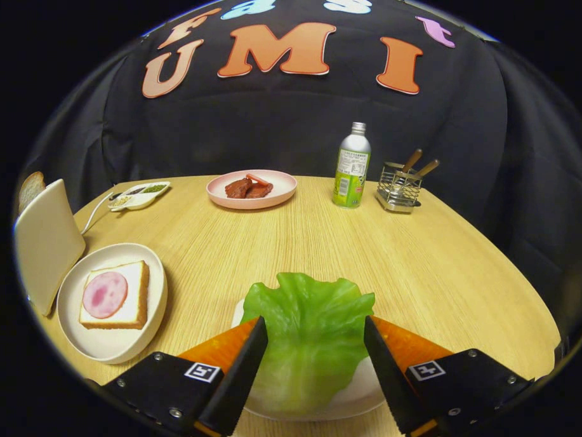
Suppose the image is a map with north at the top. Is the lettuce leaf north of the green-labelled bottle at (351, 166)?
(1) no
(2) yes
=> (1)
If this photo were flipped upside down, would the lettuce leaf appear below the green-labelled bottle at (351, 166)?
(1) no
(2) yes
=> (1)
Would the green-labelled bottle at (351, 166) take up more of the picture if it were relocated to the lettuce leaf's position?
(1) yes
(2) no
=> (1)
